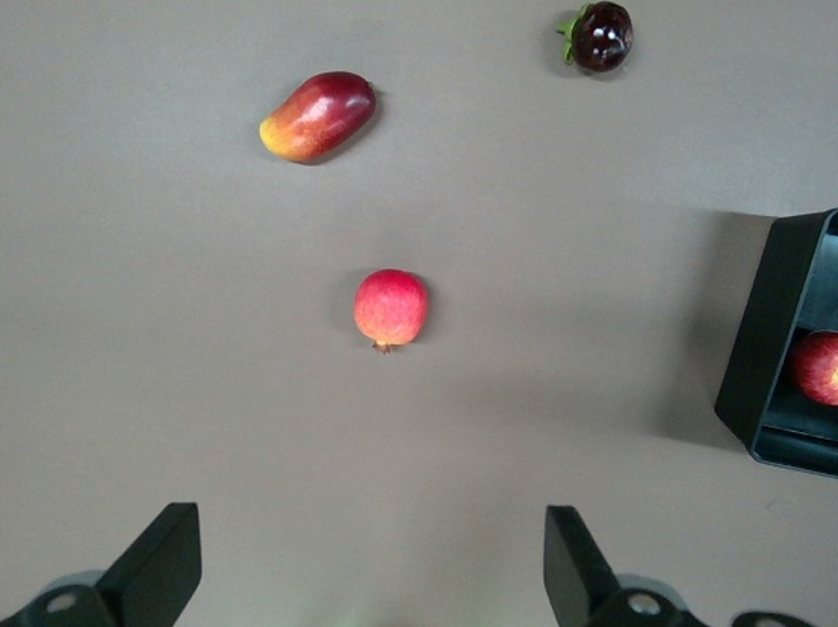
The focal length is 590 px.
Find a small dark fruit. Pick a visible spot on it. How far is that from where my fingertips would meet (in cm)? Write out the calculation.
Where the fingertips would meet: at (371, 536), depth ~ 16.4 cm
Small dark fruit: at (601, 35), depth ~ 54.0 cm
Forward = object depth - fingertip depth = 54.0 - 16.4 = 37.6 cm
Right of the fingertips ~ 18.9 cm
Down from the fingertips ~ -32.1 cm
Straight-line distance = sqrt(forward**2 + right**2 + down**2) = sqrt(37.6**2 + 18.9**2 + (-32.1)**2) = 52.9 cm
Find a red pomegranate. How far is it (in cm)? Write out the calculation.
Location: (392, 310)
Opposite edges: (353, 311), (428, 311)
Span in pixels = 428 - 353 = 75 px
Physical span ~ 7.7 cm
Distance = focal length * physical span / span in pixels = 590 * 7.7 / 75 = 60.6 cm
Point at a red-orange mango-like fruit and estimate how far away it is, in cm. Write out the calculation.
Location: (316, 115)
Opposite edges: (276, 155), (362, 78)
Span in pixels = sqrt((362 - 276)**2 + (155 - 78)**2) = 115 px
Physical span ~ 11.4 cm
Distance = focal length * physical span / span in pixels = 590 * 11.4 / 115 = 58.5 cm
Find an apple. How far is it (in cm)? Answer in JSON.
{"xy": [835, 367], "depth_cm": 56.1}
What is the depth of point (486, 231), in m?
0.630
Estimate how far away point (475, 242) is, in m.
0.632
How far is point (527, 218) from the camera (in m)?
0.624
